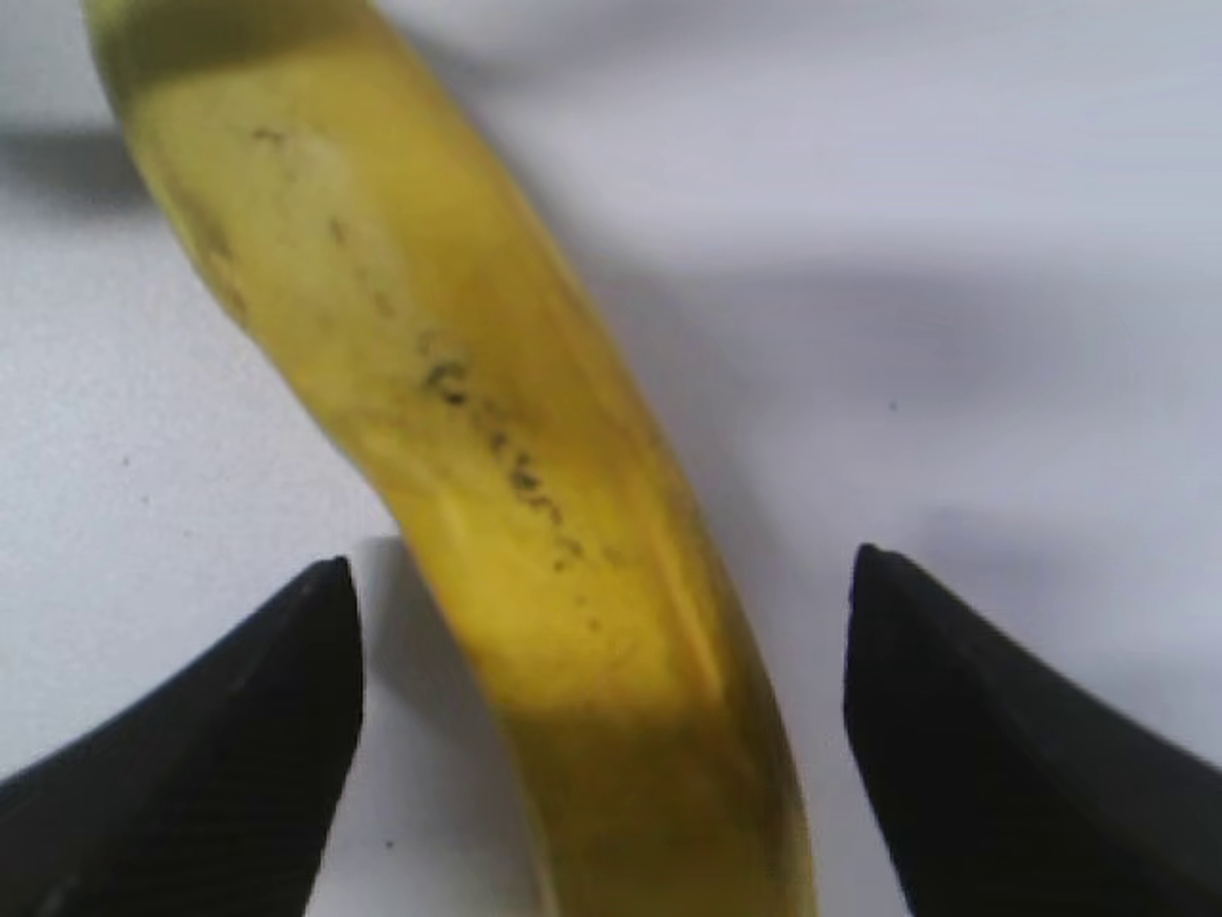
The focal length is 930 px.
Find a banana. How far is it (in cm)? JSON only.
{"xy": [476, 381], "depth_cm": 10.0}
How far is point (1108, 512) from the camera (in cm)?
15.5
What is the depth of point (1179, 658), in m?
0.158
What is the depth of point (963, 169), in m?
0.149
